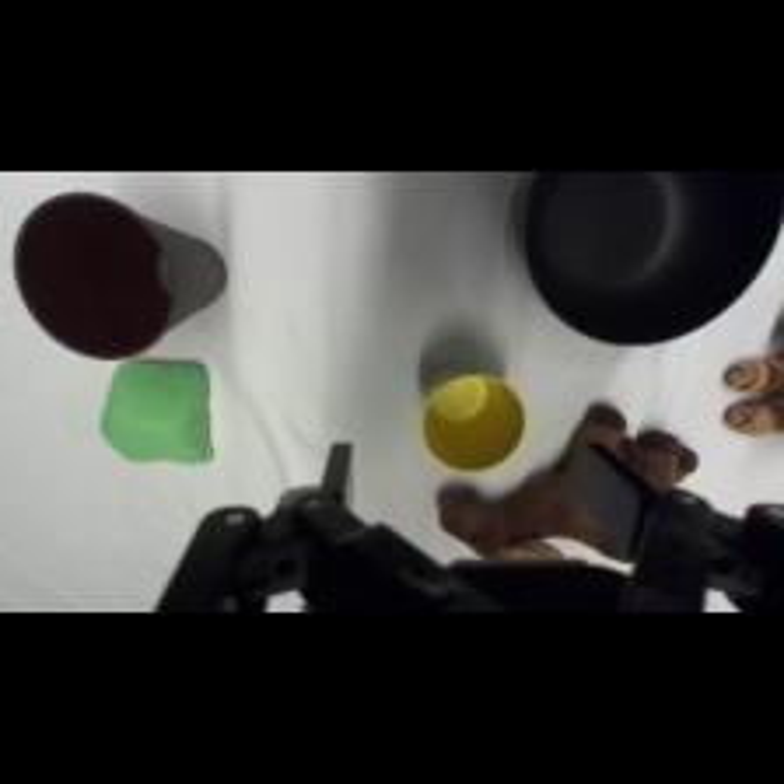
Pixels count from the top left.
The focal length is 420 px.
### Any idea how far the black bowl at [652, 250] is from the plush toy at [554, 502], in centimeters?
around 22.8 centimeters

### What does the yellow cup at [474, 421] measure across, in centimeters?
around 8.3 centimeters

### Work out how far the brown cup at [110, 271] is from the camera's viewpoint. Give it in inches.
around 12.3 inches

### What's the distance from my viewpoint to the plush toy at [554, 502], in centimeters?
around 37.4 centimeters

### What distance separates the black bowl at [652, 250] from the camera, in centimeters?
around 35.1 centimeters

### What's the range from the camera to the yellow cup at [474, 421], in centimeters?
around 38.4 centimeters

